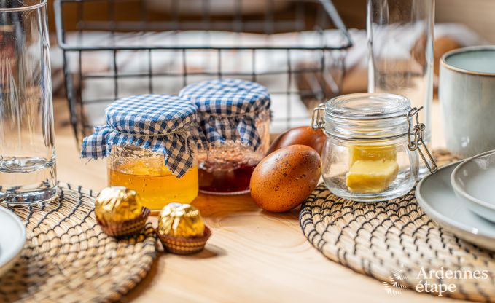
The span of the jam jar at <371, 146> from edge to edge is 89 millimetres.
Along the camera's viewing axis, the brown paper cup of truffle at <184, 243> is 744 millimetres out.
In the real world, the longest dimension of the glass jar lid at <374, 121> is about 82 millimetres.
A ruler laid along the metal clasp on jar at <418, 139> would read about 50 millimetres.
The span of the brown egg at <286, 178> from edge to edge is 43 millimetres.
